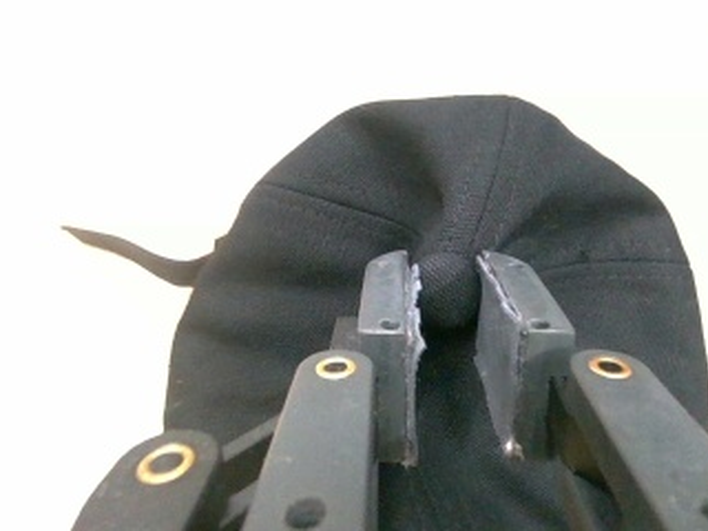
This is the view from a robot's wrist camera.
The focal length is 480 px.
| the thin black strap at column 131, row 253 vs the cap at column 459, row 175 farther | The thin black strap. |
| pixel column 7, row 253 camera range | 22.3 centimeters. |
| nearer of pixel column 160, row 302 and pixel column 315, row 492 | Pixel column 315, row 492. |
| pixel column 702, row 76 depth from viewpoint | 32.3 centimeters. |
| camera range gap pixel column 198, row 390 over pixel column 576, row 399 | 6.7 centimeters. |
